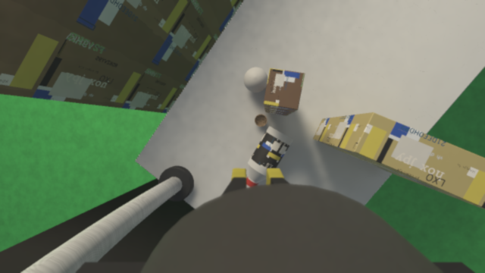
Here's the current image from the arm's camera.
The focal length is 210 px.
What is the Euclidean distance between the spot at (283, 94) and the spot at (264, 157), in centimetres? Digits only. 18.5
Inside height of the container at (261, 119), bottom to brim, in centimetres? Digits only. 1.1
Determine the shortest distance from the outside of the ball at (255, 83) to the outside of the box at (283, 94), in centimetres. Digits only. 0.9
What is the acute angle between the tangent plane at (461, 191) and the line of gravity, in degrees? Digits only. 90
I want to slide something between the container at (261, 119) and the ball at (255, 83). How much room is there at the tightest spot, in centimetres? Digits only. 5.2
